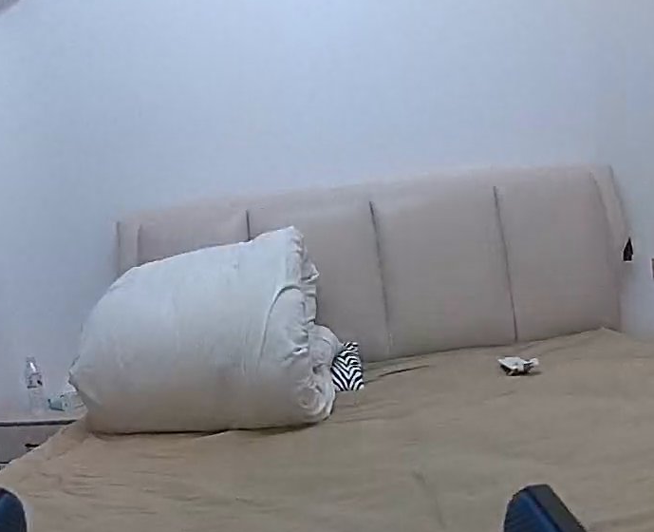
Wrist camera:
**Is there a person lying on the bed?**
No, nobody is lying on the bed.

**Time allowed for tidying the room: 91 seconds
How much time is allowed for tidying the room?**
91 seconds

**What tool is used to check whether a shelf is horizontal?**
A spirit level

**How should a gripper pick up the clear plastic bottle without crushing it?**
Grip it gently around the middle

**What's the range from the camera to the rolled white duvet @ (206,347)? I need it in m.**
1.3 m

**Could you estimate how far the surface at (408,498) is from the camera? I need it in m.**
0.9 m

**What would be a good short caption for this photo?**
A bedroom with bulky bedding rolled up

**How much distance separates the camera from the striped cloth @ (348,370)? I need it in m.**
1.7 m

